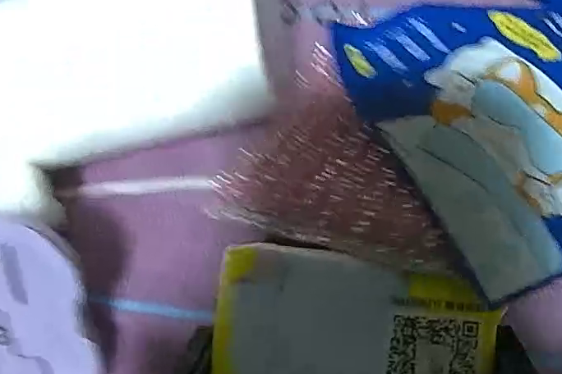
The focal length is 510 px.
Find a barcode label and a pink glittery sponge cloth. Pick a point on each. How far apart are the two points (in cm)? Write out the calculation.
Barcode label: pixel (431, 351), depth ≈ 10.9 cm
Pink glittery sponge cloth: pixel (322, 181), depth ≈ 14.5 cm
Offset in the image plane ≈ 4.8 cm
Depth offset = 14.5 - 10.9 = 3.6 cm
Total distance = √(offset in the image plane² + depth offset²) = √(4.8² + 3.6²) = 6.0 cm
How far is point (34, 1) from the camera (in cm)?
14.4
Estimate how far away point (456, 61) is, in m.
0.154
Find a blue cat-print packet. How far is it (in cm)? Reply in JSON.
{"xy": [536, 144], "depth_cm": 14.1}
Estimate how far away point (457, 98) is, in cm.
14.7
